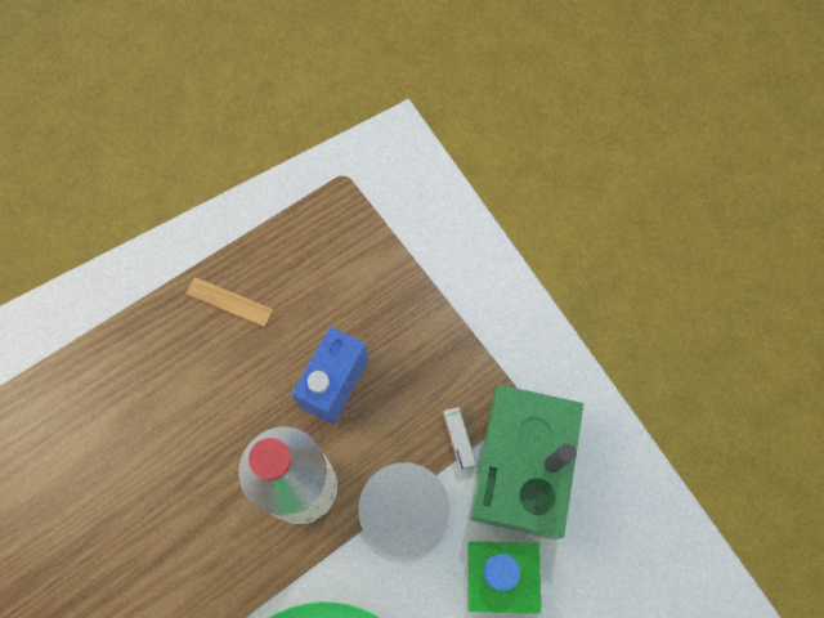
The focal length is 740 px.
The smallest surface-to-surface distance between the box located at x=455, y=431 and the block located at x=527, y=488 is 0.4 centimeters.
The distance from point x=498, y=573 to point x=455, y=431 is 14.0 centimeters.
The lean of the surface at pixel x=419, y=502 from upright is 90°.
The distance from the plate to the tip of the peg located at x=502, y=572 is 2.1 centimeters.
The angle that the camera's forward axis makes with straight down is 20°.
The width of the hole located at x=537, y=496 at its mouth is 3.4 centimeters.
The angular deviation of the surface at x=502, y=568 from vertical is 90°.
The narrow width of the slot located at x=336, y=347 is 0.9 centimeters.
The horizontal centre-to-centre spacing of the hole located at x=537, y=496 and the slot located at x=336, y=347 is 23.5 centimeters.
